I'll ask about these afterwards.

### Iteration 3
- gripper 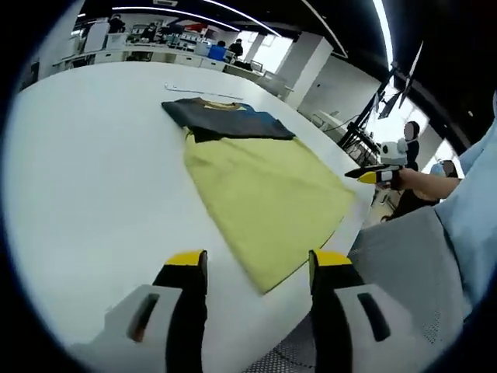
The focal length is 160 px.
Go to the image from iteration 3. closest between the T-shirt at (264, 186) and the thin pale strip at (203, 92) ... The T-shirt

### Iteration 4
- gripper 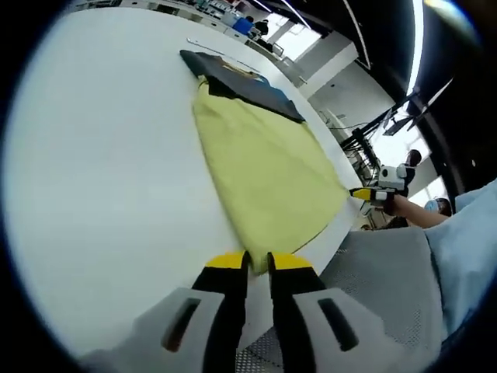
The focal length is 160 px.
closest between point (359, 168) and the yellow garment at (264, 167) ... The yellow garment at (264, 167)
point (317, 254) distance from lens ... 7.4 inches
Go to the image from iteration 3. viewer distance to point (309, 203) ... 10.5 inches
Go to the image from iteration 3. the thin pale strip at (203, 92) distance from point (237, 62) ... 97.9 inches
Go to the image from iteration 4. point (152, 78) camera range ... 6.0 inches
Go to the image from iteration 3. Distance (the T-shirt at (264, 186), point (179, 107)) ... 10.1 inches
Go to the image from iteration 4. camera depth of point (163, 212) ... 4.0 inches
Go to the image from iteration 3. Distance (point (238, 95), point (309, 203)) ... 20.3 inches
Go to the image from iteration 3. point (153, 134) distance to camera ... 8.6 inches
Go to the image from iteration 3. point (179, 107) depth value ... 11.9 inches
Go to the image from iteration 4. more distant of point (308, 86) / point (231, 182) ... Point (308, 86)
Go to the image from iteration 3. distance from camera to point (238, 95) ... 23.0 inches
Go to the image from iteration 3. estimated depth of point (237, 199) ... 8.0 inches
